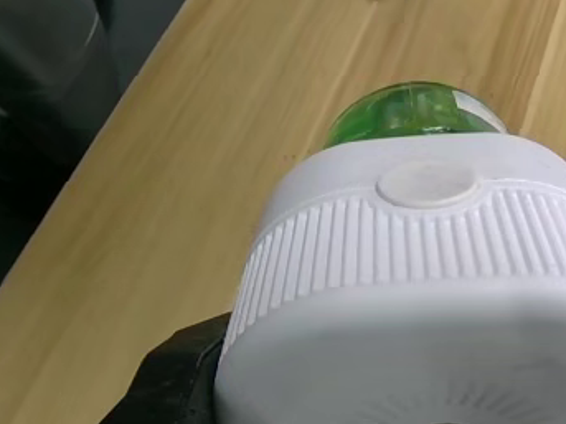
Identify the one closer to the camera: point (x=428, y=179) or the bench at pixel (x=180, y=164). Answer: point (x=428, y=179)
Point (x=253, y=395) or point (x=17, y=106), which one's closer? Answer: point (x=253, y=395)
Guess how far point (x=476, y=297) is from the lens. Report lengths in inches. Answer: 2.5
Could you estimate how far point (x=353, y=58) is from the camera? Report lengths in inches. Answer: 16.4
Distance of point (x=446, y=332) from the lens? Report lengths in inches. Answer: 2.6
